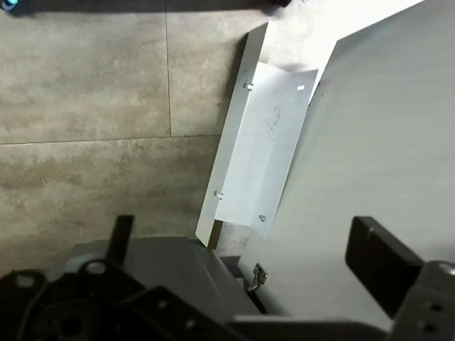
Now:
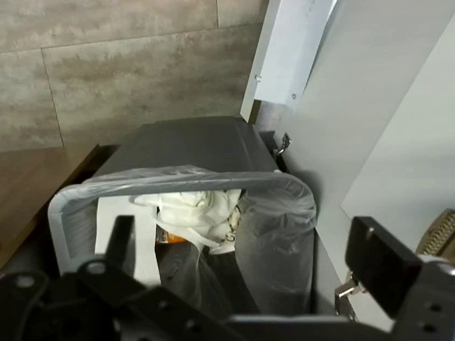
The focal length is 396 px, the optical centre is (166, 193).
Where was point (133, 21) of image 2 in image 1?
[70, 123]
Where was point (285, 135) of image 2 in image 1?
[257, 266]
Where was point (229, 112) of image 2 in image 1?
[182, 232]
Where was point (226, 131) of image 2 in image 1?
[182, 254]
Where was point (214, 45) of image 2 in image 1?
[165, 155]
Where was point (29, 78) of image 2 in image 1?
out of view
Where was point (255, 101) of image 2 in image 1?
[216, 222]
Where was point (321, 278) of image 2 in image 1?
out of view
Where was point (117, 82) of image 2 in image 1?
[46, 191]
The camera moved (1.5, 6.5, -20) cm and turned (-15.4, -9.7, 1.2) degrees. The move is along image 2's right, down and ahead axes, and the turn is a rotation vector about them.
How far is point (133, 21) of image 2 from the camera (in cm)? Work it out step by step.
Same point in image 1: (70, 123)
Lens distortion: small
Without the rotation = (70, 123) rotated by (15.4, 9.7, -1.2) degrees = (131, 10)
Shift in y = 10 − 21 = -11 px
Pixels from centre = 10 − 193 = -183 px
Depth = (focal length × move down − pixels from centre × move ahead) / shift = (396 × 6.5 − (-183) × (-20)) / (-11) = (2574 − 3660) / (-11) = -1086 / (-11) = 98.7 cm
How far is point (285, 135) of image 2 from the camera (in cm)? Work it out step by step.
Same point in image 1: (257, 266)
Lens distortion: small
Without the rotation = (257, 266) rotated by (15.4, 9.7, -1.2) degrees = (330, 157)
Shift in x = 330 − 285 = 45 px
Pixels from centre = 330 − 166 = 164 px
Depth = (focal length × move right − pixels from centre × move ahead) / shift = (396 × 1.5 − 164 × (-20)) / 45 = (594 − (-3280)) / 45 = 3874 / 45 = 86.1 cm
